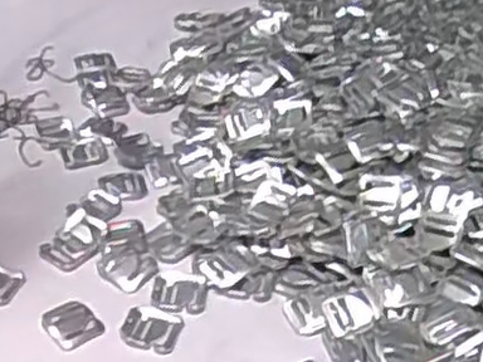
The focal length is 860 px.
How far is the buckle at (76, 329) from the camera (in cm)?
54.6
